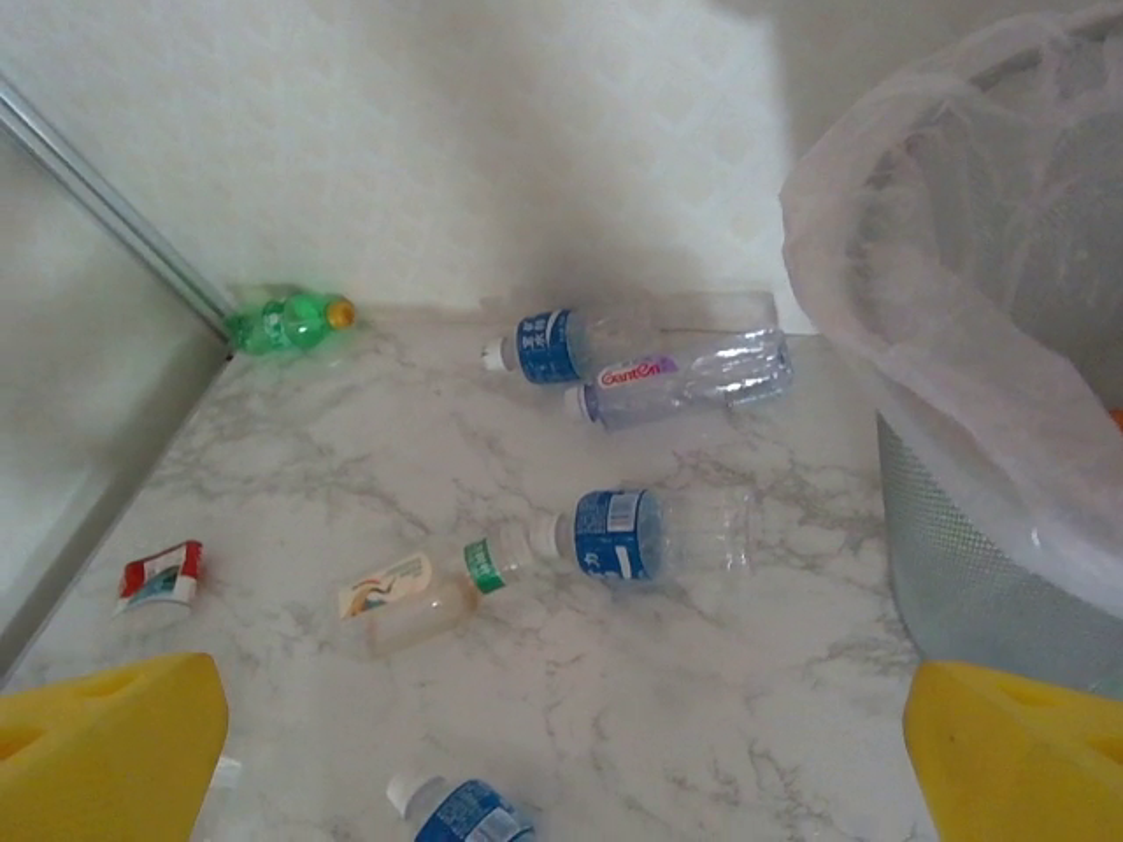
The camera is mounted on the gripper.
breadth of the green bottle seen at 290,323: 6.2 cm
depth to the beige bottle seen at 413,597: 50.1 cm
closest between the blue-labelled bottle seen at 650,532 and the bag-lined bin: the bag-lined bin
